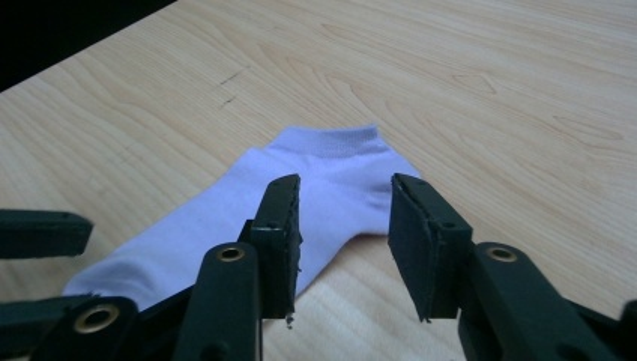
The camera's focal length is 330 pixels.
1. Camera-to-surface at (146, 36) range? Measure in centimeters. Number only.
29.9
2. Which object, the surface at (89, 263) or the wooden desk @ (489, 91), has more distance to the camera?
wooden desk @ (489, 91)
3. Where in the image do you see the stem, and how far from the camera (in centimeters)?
No stem in view
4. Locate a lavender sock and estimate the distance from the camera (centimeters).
(226, 218), 17.5 centimeters
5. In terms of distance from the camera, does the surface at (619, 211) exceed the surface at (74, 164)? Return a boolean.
False
